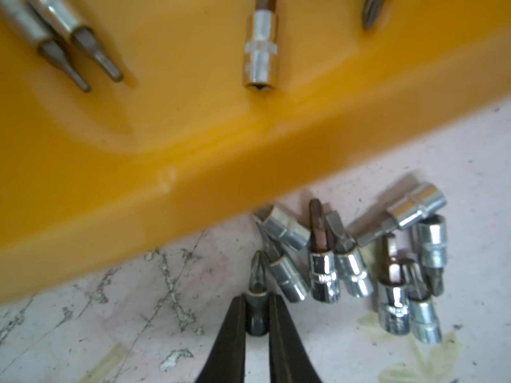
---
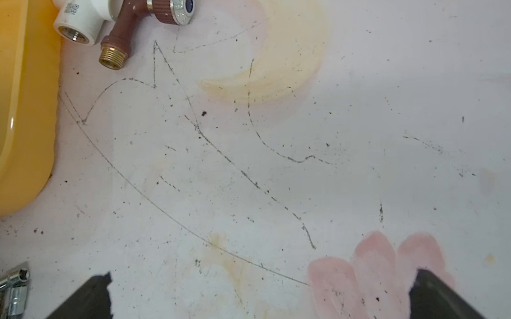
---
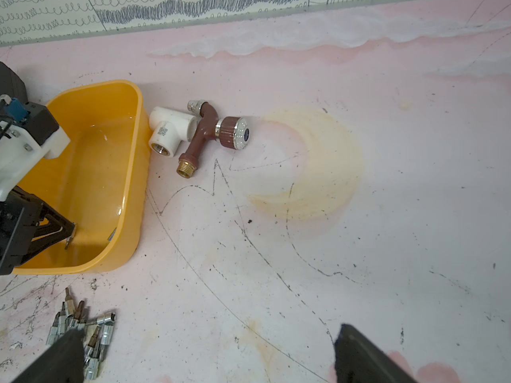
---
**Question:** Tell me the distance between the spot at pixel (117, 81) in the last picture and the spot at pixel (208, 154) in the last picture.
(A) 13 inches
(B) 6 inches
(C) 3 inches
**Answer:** B

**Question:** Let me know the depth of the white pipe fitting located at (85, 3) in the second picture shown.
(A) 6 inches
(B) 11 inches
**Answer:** B

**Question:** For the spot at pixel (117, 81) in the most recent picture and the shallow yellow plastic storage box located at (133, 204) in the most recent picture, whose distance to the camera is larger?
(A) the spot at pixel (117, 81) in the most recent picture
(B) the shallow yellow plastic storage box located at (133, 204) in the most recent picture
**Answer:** A

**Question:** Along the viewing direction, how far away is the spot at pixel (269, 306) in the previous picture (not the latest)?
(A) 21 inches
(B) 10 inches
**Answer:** B

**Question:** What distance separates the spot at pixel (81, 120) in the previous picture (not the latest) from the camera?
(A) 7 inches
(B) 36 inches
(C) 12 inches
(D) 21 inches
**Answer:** C

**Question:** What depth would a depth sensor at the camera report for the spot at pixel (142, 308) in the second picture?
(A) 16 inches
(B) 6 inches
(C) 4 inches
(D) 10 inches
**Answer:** D

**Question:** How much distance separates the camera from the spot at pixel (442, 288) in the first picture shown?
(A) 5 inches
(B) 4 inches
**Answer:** B

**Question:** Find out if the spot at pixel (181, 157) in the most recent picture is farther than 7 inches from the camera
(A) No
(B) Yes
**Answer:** B

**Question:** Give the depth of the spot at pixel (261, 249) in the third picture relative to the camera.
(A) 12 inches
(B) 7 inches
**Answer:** A

